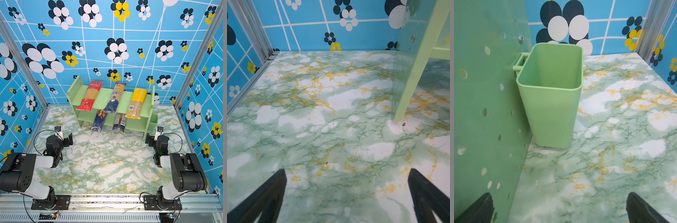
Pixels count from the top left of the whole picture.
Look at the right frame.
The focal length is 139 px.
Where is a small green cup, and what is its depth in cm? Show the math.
Pixel: (549, 96)
Opposite edges: (519, 91), (579, 97)
Size in the image = sqrt((579 - 519)^2 + (97 - 91)^2) = 60 px
True size: about 5.7 cm
Distance = focal length * true size / size in the image = 139 * 5.7 / 60 = 13.2 cm
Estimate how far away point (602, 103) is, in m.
0.274
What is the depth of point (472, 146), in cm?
9.0
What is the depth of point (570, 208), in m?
0.160
